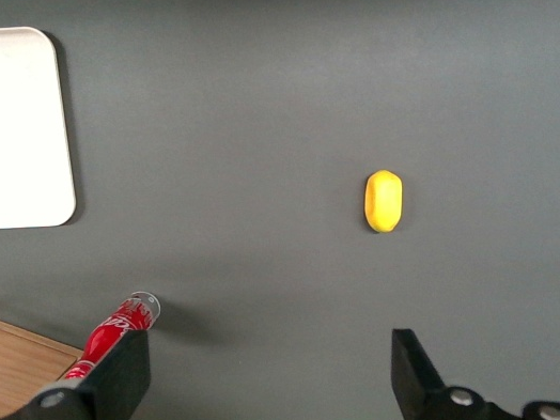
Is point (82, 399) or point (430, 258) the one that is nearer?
point (82, 399)

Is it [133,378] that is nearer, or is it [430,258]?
[133,378]

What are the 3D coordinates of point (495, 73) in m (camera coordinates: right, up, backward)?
(0.293, 0.186, -0.543)

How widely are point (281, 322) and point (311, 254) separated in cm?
11.2

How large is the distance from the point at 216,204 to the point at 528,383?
21.58 inches

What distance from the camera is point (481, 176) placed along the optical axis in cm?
56.9

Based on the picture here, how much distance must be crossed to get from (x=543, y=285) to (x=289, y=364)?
1.299ft

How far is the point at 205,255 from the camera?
0.597 metres

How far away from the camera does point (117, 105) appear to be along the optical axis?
22.03 inches

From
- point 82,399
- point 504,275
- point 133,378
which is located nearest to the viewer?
point 82,399

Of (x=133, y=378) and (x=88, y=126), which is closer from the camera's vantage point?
(x=133, y=378)

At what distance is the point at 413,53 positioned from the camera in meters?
0.540

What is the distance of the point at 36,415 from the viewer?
9.4 centimetres

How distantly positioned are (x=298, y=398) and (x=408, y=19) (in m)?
0.570

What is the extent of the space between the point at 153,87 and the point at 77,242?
24.7 cm

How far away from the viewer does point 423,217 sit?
22.91 inches

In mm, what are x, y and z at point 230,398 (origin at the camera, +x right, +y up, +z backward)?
(-76, -288, -639)

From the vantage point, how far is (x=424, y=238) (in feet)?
1.928

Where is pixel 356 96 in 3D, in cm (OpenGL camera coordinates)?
(10.4, 15.4, -55.2)

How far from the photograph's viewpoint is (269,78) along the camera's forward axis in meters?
0.550

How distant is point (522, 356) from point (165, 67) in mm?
671

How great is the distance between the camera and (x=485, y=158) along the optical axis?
0.565 metres

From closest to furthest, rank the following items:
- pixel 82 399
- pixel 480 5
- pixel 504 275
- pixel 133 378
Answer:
pixel 82 399 → pixel 133 378 → pixel 480 5 → pixel 504 275
